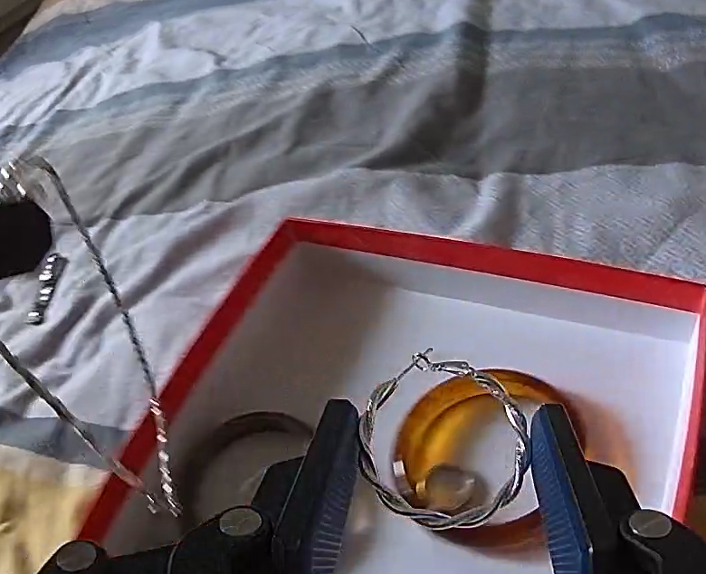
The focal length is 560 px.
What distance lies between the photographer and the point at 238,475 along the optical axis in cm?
23.2

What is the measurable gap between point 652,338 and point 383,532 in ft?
0.458

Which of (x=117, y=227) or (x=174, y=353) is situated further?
(x=117, y=227)

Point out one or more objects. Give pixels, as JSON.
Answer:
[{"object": "twisted silver hoop earring", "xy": [434, 445]}]

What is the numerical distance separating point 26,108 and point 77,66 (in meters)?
0.142

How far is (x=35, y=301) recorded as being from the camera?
0.378 m

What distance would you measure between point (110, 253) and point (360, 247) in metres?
0.215

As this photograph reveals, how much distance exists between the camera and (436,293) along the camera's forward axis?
268mm

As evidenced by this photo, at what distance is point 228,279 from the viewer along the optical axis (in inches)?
12.46

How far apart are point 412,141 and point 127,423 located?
0.242 m

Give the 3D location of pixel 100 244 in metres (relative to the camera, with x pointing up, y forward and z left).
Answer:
(0.030, 0.396, 0.195)

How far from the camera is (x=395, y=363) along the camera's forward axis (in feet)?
0.821

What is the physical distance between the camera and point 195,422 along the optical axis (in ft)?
0.801

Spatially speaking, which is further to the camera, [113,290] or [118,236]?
[118,236]

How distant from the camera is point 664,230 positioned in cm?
25.2

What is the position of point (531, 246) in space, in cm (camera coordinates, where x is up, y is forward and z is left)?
(2.0, 27.3, -9.0)

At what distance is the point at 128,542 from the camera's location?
8.30 inches
